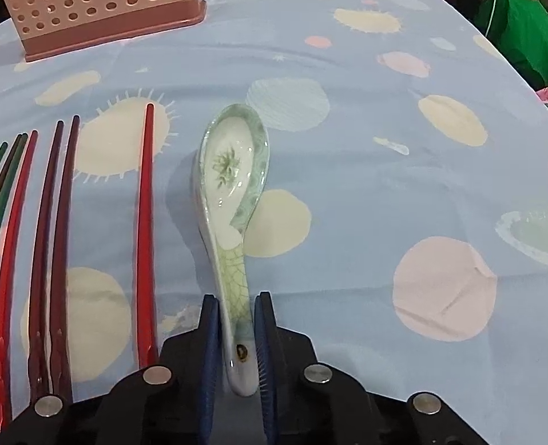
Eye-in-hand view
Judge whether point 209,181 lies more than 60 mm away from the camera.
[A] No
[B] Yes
B
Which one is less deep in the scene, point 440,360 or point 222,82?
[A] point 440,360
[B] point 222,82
A
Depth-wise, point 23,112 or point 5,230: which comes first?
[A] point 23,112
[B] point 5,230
B
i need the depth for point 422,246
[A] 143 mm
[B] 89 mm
A
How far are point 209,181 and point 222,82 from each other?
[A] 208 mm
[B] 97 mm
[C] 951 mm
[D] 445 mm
B
